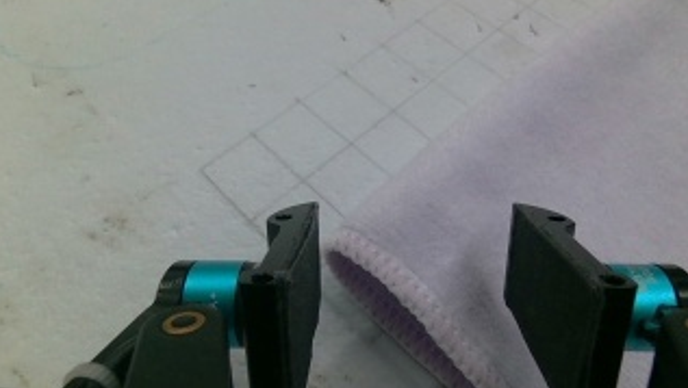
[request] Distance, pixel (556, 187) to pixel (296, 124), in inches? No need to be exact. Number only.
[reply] 3
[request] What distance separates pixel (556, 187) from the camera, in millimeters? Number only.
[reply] 128
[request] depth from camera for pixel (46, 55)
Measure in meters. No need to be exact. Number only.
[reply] 0.17
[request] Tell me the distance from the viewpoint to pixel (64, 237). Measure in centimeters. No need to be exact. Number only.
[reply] 13
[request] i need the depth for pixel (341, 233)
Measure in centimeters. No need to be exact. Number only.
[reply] 10
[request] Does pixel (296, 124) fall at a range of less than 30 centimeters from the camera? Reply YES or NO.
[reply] YES
